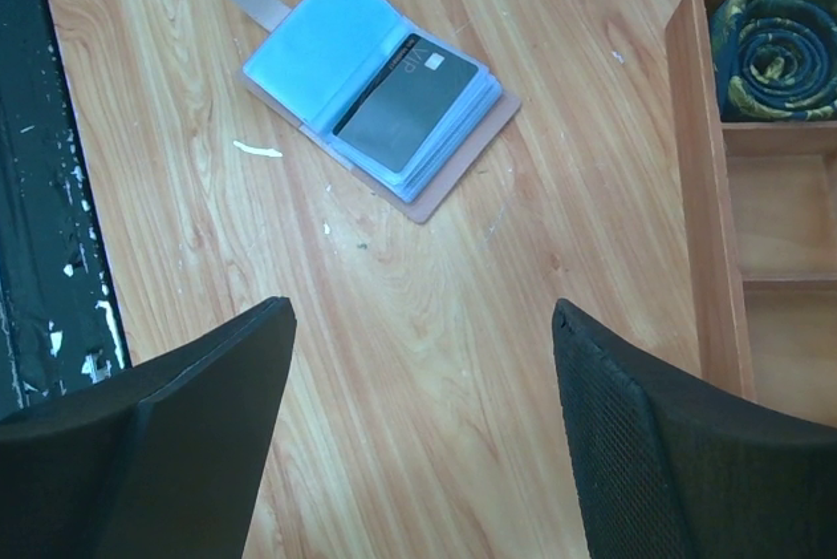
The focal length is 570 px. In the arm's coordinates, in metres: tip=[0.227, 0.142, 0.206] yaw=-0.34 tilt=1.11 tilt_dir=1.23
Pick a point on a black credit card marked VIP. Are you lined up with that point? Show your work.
Black credit card marked VIP: pixel (410, 41)
Where the gripper would land if lowered straight down: (431, 349)
Gap right in the image ≈ -0.014 m
Gap up in the image ≈ 0.191 m
Image right, in the arm's axes = (cos(yaw), sin(yaw)) = (cos(-0.34), sin(-0.34)) = (0.943, -0.333)
Image up, in the arm's axes = (-sin(yaw), cos(yaw)) = (0.333, 0.943)
Move = gap right · image right + gap up · image up = -0.014 · (0.943, -0.333) + 0.191 · (0.333, 0.943) = (0.050, 0.185) m
Target = tip + move = (0.227, 0.142) + (0.050, 0.185) = (0.277, 0.327) m
Distance to move = √(0.050² + 0.185²) = 0.192 m
Lined up (within 0.02 m)? 0.192 ≥ 0.02, so no
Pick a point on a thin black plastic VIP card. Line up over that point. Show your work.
Thin black plastic VIP card: pixel (418, 84)
Where the gripper would land if lowered straight down: (431, 349)
Gap right in the image ≈ -0.008 m
Gap up in the image ≈ 0.160 m
Image right, in the arm's axes = (cos(yaw), sin(yaw)) = (cos(-0.34), sin(-0.34)) = (0.943, -0.333)
Image up, in the arm's axes = (-sin(yaw), cos(yaw)) = (0.333, 0.943)
Move = gap right · image right + gap up · image up = -0.008 · (0.943, -0.333) + 0.160 · (0.333, 0.943) = (0.046, 0.154) m
Target = tip + move = (0.227, 0.142) + (0.046, 0.154) = (0.273, 0.296) m
Distance to move = √(0.046² + 0.154²) = 0.161 m
Lined up before moving (within 0.02 m)? 0.161 ≥ 0.02, so no
